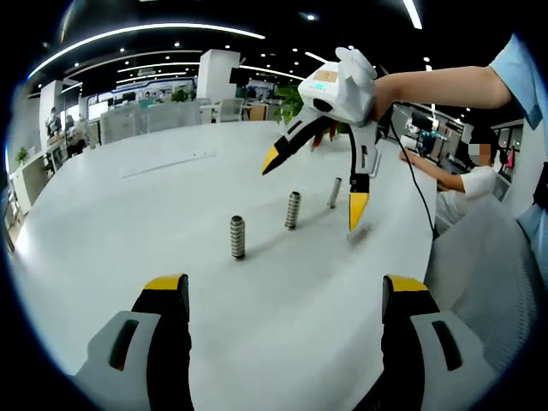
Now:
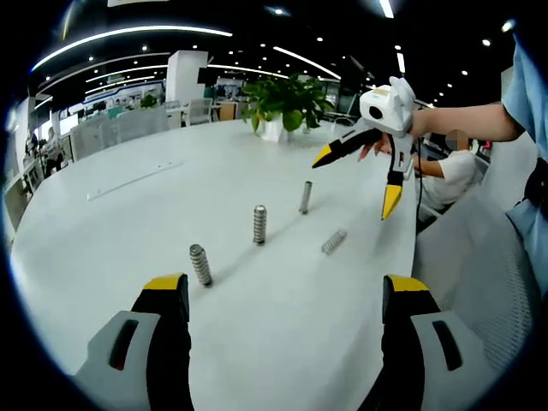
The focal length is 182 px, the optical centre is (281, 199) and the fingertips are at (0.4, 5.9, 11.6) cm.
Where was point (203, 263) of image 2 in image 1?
[241, 234]
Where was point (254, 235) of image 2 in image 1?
[287, 219]
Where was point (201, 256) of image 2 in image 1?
[241, 227]
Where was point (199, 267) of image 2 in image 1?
[236, 238]
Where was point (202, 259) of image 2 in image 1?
[241, 230]
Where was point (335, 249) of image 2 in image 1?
[359, 241]
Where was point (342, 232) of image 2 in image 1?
[366, 226]
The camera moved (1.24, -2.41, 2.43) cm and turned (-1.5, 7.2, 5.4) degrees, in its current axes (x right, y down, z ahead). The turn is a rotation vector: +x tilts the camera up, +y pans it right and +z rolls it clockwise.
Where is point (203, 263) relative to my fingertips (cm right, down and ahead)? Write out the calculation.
Match in image 1: (241, 234)
Lens distortion: too large to triangulate
Depth ≈ 15.4 cm
Right of the camera ≈ -7.5 cm
Down from the camera ≈ 6.0 cm
From the fingertips = (right, down, depth) - fingertips = (-7.5, 6.0, 15.4) - (0.4, 5.9, 11.6) = (-7.9, 0.1, 3.8) cm
Between the fingers? no
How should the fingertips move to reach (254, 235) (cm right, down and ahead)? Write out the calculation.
Match in image 1: (287, 219)
Lens distortion: small
With the camera's turn undone = (287, 219) rotated by (1.5, -7.2, -5.4) degrees = (266, 215)
Parallax in y = 215 - 235 = -20 px
Pixels from centre = 215 - 199 = 16 px
Depth = (focal length * move down - pixels from centre * move ahead) / parallax = (182 * (-2.41) - 16 * 2.43) / (-20) = (-438.62 - 38.88) / (-20) = -477.5 / (-20) = 23.9 cm
Right of the camera = (x - centre x) * depth / focal length = (254 - 281) * 23.9 / 182 = -3.5 cm
Down from the camera = (y - centre y) * depth / focal length = (235 - 199) * 23.9 / 182 = 4.7 cm
From the fingertips = (right, down, depth) - fingertips = (-3.5, 4.7, 23.9) - (0.4, 5.9, 11.6) = (-3.9, -1.2, 12.3) cm
Between the fingers? no
